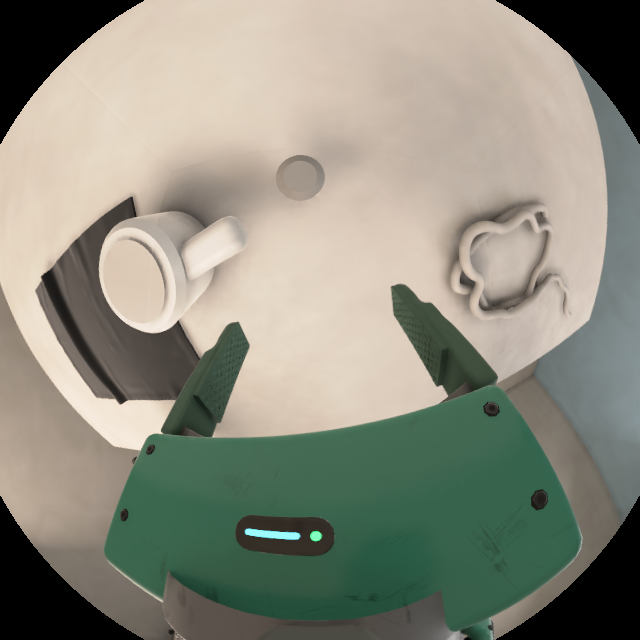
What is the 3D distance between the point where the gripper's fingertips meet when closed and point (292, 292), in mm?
112

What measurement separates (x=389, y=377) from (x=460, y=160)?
32.4 centimetres

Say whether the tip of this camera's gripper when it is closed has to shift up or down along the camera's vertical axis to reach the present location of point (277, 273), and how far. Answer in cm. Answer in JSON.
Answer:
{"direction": "up", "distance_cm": 5.0}

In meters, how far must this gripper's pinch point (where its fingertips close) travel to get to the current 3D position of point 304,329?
0.132

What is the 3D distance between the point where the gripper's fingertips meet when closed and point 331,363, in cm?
17.4

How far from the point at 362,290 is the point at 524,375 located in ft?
8.679

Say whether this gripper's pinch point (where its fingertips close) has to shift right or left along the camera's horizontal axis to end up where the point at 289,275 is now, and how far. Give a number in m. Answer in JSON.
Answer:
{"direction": "left", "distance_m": 0.031}

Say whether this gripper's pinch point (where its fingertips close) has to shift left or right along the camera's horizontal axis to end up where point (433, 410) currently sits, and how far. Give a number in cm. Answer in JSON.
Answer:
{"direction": "right", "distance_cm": 2.9}

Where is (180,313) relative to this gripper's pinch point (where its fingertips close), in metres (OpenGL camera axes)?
(-0.122, 0.005, -0.024)

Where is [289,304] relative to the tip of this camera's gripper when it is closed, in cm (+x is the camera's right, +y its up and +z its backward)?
(-3.3, 1.7, -11.2)

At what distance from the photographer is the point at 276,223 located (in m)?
0.210

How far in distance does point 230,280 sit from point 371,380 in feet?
0.820

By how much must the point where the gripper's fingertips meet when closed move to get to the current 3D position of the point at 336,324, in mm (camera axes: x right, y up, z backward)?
(24, -7, -129)

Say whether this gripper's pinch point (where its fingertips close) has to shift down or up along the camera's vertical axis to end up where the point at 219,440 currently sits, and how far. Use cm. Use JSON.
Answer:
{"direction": "down", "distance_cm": 3.3}

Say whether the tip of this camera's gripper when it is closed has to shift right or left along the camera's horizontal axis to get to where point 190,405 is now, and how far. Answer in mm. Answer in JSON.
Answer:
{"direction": "left", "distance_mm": 55}

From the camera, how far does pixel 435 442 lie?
0.035 m

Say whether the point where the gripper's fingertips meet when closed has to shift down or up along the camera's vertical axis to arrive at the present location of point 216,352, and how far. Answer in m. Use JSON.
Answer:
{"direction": "down", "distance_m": 0.020}

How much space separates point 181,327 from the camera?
26.4 cm

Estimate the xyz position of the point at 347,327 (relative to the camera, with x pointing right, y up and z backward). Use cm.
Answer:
(3.5, -1.0, -27.8)

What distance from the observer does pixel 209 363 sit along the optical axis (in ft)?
0.350
